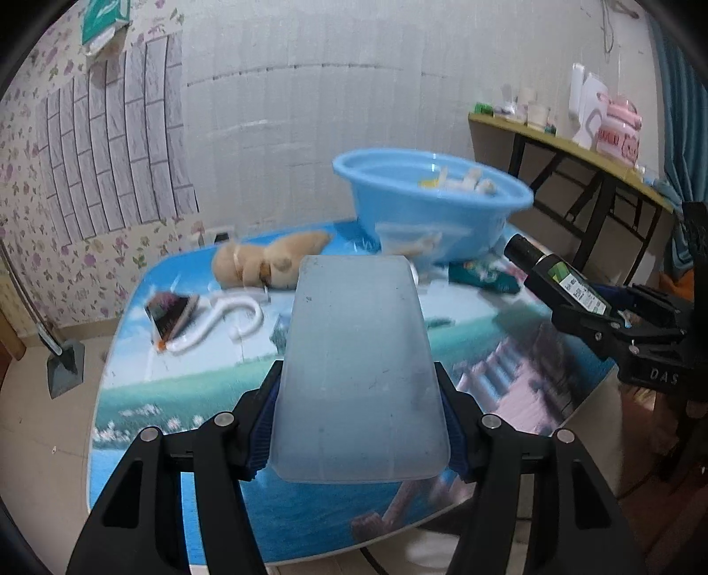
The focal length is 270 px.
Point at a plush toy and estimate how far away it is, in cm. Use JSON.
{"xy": [237, 264], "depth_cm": 22.7}
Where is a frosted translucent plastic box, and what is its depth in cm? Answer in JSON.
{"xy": [359, 414], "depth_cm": 8.4}
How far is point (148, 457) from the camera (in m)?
0.048
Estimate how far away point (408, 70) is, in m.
0.585
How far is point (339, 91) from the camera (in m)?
0.599
